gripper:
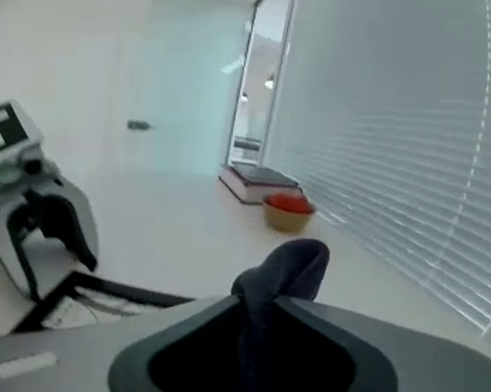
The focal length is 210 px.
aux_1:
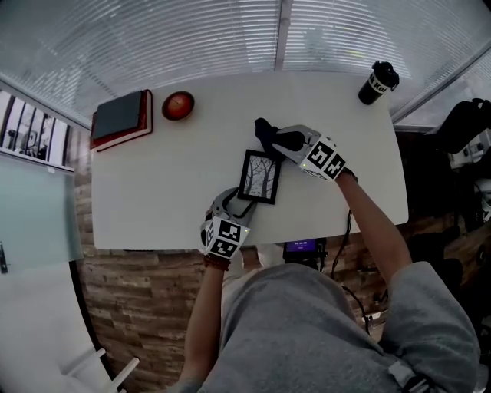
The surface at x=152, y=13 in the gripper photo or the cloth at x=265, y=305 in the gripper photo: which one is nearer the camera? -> The cloth at x=265, y=305 in the gripper photo
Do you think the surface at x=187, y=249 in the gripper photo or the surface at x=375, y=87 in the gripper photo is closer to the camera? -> The surface at x=187, y=249 in the gripper photo
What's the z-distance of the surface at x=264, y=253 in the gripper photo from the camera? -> 316 mm
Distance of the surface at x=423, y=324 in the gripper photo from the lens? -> 189 mm
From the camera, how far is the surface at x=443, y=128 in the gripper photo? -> 291 mm
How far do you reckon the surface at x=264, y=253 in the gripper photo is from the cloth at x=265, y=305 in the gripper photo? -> 217 mm
